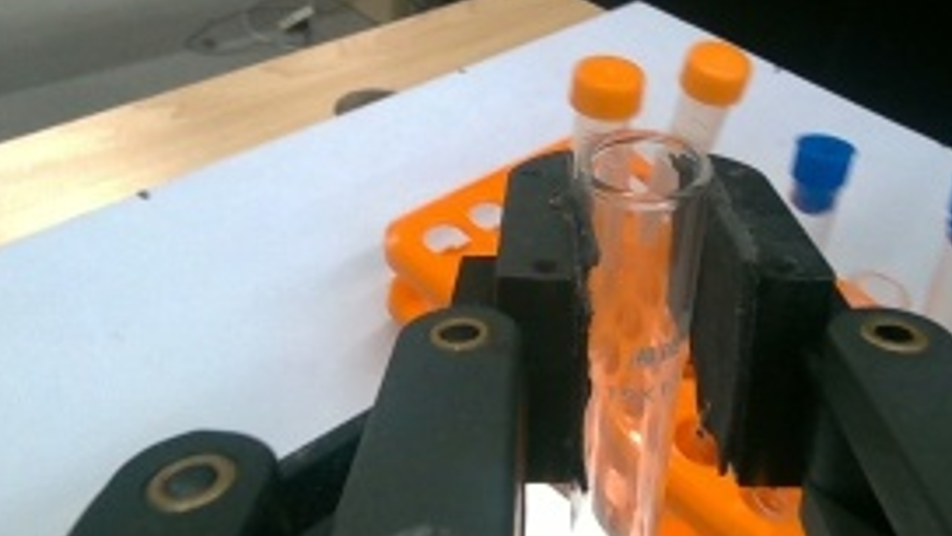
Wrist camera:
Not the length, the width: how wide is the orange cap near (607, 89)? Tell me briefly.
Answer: Close to 0.02 metres.
